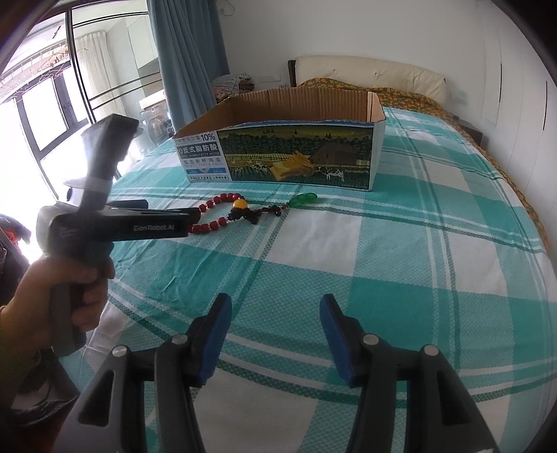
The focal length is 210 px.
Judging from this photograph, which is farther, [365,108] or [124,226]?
[365,108]

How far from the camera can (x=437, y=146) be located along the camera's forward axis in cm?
31.4

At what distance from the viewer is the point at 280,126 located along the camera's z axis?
0.689 ft

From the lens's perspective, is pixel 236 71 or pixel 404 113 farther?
pixel 236 71

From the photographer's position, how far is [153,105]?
6.457 feet

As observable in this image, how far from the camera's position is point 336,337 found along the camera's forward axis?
0.077 metres

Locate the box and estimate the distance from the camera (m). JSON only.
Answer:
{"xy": [295, 153], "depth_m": 0.232}

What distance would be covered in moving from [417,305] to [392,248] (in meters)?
0.060

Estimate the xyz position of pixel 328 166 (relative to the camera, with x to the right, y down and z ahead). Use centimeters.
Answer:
(6.2, -8.6, 23.1)

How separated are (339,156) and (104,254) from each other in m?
0.244

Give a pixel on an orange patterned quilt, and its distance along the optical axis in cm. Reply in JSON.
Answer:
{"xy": [410, 97], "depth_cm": 141.9}

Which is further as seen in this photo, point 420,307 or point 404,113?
point 404,113

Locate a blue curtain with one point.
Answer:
(185, 63)

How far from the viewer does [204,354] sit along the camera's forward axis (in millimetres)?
67

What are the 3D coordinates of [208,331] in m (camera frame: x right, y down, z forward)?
(-0.027, 0.037, 0.078)

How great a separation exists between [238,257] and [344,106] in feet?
1.096

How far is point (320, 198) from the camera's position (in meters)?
0.239

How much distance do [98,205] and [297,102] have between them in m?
0.376

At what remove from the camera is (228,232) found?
0.222m

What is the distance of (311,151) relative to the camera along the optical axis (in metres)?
0.224

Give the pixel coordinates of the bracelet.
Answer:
[222,209]
